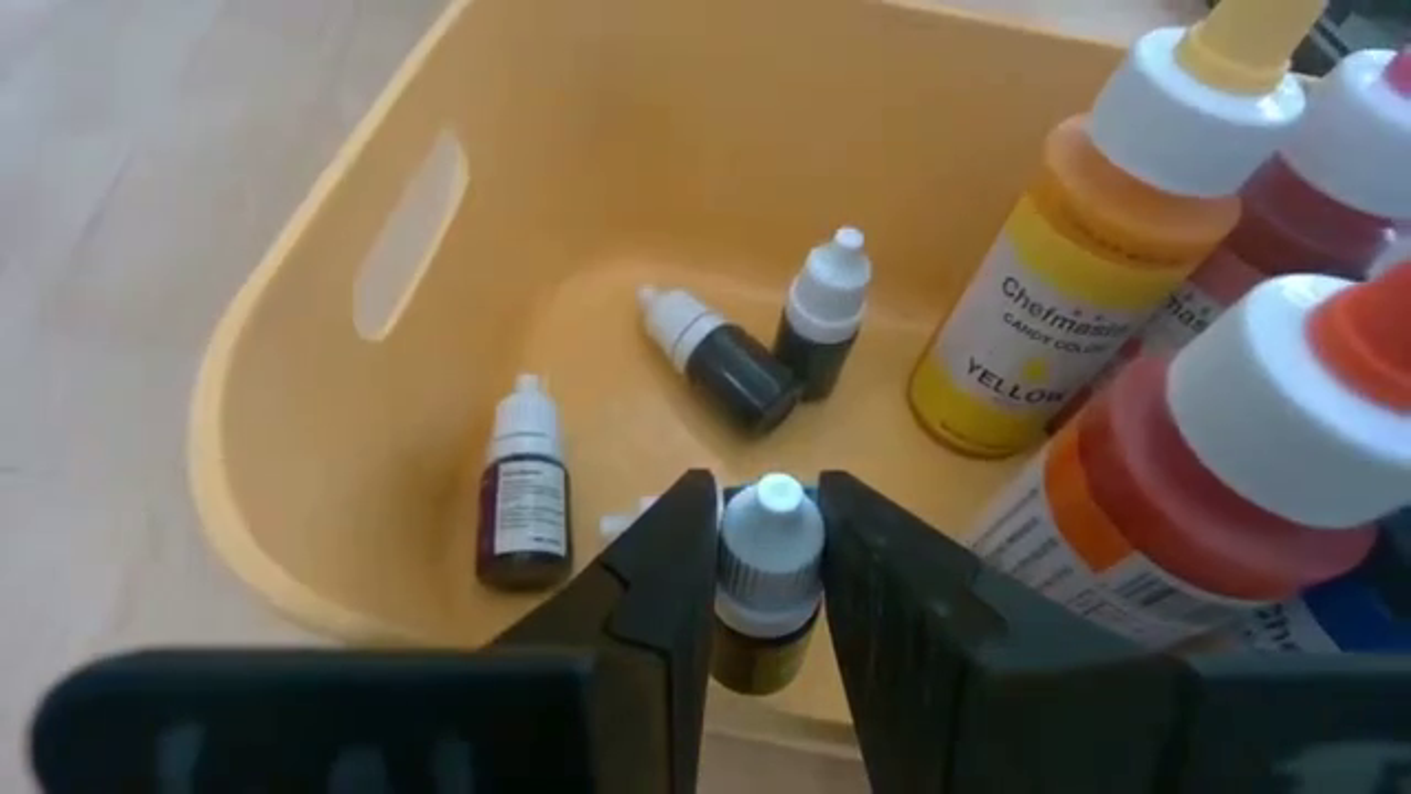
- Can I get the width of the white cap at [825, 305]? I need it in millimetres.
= 15
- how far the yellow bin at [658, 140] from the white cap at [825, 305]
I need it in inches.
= 2.4
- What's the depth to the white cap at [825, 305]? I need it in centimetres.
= 15.8
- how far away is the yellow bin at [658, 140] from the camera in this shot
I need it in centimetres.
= 17.6
